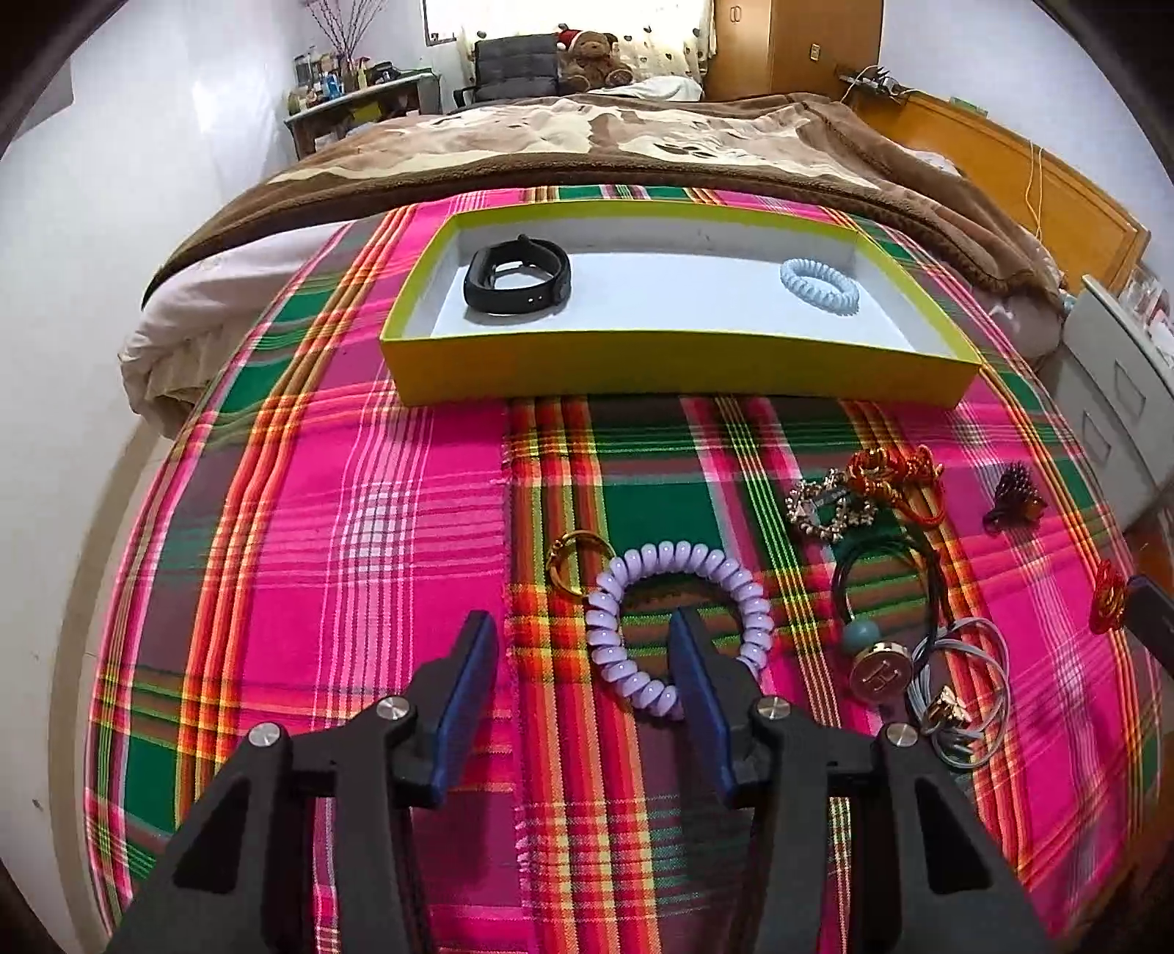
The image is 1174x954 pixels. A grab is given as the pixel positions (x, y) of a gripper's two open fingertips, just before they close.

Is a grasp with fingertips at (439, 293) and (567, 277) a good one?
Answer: No

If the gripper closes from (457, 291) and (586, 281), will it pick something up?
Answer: Yes

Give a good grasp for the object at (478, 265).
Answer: [[461, 287], [583, 277]]

